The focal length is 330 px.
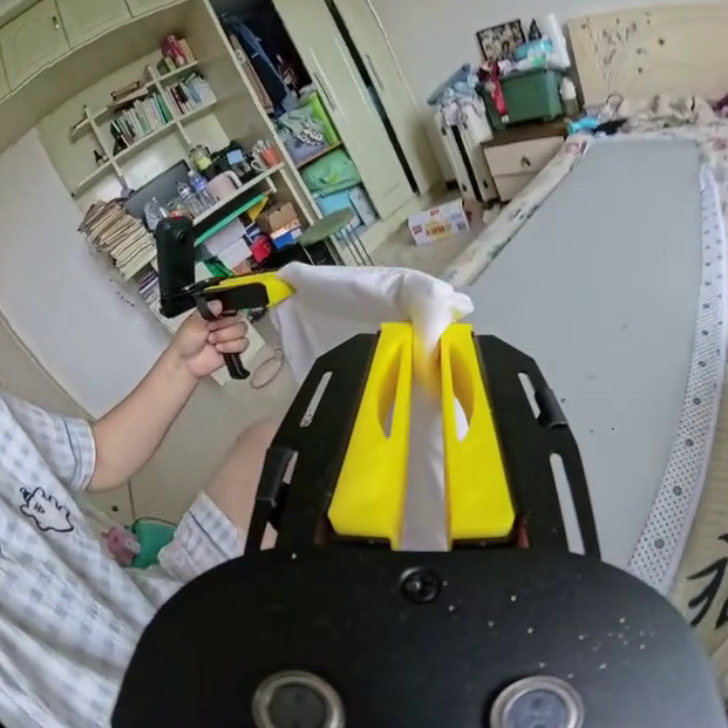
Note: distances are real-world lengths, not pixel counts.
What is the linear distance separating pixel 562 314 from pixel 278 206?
2323mm

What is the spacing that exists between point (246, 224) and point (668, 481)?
277.9 cm

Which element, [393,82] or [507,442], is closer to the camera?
[507,442]

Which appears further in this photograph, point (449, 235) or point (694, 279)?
point (449, 235)

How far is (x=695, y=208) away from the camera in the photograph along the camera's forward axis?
0.484 meters

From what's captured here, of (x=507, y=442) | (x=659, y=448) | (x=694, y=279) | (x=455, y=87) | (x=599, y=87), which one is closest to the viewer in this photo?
(x=507, y=442)

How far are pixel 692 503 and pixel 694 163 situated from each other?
118.6cm

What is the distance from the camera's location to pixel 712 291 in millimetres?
353

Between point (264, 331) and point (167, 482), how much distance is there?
4.400ft

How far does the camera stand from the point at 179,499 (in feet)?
5.505

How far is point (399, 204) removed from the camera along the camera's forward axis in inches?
107.30

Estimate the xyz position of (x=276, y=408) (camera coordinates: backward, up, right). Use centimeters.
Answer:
(-179.9, -24.5, -48.8)

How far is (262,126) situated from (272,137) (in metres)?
0.135

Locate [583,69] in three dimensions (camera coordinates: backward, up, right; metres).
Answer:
(-1.218, 1.858, 1.302)

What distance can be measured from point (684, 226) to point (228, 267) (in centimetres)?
258.0

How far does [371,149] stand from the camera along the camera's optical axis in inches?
93.85

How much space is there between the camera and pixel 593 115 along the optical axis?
3.957 ft

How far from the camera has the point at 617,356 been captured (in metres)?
0.397

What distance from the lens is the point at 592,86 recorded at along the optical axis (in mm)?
1257

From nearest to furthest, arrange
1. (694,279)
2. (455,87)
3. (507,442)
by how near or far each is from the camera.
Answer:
(507,442), (694,279), (455,87)

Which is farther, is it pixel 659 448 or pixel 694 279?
pixel 694 279

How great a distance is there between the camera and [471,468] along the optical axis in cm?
6.9

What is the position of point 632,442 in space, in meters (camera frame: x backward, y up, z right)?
(-0.311, -0.107, 0.324)
